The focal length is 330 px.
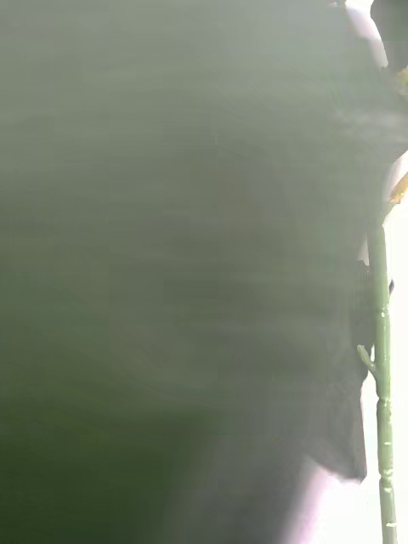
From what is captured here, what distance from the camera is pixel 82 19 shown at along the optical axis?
0.388ft

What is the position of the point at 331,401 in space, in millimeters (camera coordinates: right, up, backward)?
(51, -51, -131)

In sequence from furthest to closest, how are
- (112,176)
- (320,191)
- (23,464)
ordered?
(320,191) → (112,176) → (23,464)

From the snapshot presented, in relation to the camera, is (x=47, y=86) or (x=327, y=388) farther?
(x=327, y=388)

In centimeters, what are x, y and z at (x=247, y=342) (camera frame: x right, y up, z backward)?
(1.7, -2.6, -12.1)

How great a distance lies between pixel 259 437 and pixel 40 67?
0.485ft

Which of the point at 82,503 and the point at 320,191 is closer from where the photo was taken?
the point at 82,503

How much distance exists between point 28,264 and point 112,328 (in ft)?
0.107

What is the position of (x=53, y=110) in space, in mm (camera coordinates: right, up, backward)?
(-50, 54, -110)

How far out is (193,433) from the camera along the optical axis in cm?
11.0

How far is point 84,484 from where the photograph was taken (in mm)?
100

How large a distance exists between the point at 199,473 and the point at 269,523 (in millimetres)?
35

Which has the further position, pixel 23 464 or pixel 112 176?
pixel 112 176

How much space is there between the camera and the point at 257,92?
144mm

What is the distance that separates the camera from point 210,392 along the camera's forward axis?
0.114 meters

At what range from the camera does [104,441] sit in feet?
0.339

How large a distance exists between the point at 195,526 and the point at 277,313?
3.07 inches

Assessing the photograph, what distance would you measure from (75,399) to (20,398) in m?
0.015

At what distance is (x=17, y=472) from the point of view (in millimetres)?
94

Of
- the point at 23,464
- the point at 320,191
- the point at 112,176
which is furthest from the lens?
the point at 320,191

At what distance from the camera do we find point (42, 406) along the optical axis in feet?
0.322

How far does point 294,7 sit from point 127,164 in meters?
0.123

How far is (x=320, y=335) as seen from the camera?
13.3 cm
